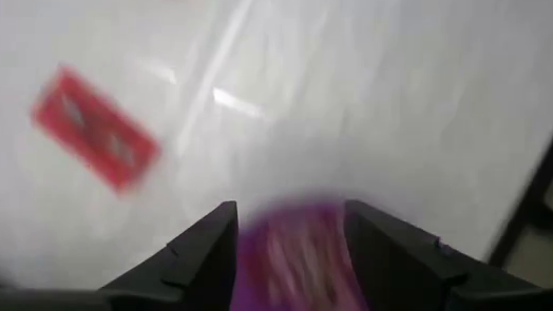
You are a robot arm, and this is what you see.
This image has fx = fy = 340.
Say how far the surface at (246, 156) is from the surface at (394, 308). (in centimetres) about 22.9 cm
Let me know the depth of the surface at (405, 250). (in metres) about 0.072 m
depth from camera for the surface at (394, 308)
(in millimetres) about 76 mm
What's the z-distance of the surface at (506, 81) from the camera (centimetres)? about 29.1 cm
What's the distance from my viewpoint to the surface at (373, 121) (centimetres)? about 29.4 cm
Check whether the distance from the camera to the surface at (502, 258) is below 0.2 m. no
